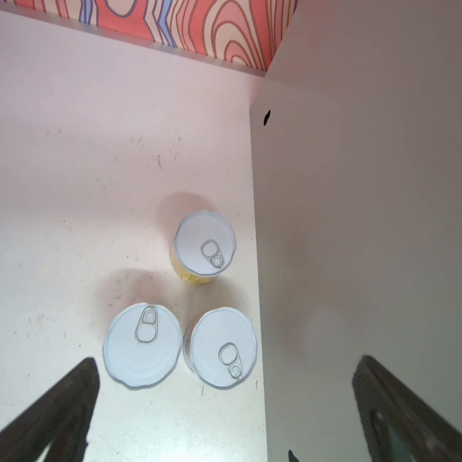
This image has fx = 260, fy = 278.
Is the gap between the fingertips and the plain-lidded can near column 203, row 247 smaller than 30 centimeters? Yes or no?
Yes
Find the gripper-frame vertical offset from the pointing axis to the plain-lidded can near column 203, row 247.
6.6 centimeters down
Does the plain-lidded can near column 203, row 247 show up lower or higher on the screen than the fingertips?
Higher
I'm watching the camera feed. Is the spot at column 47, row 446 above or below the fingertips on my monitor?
Below
